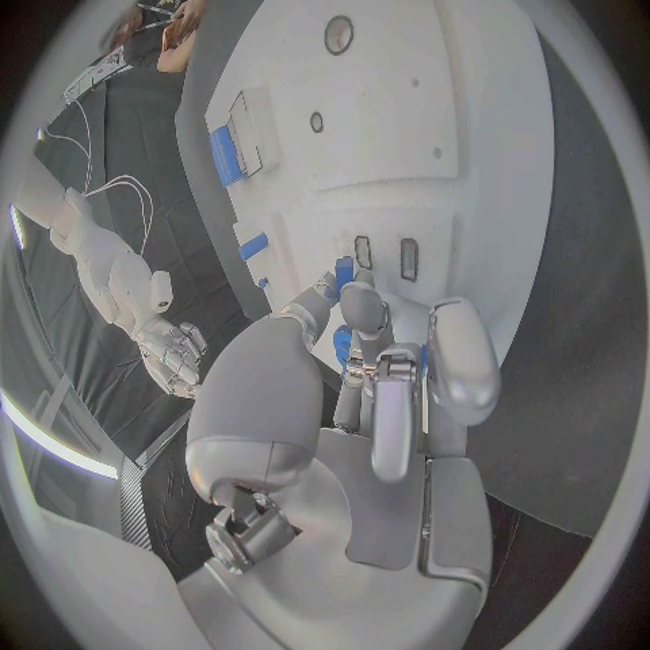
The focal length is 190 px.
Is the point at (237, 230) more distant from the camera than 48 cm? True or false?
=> False.
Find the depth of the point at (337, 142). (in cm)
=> 9.6
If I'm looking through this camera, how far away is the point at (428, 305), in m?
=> 0.112
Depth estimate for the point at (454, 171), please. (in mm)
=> 63
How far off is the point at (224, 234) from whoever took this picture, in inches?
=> 15.7
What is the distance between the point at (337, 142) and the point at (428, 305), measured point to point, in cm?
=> 10.6
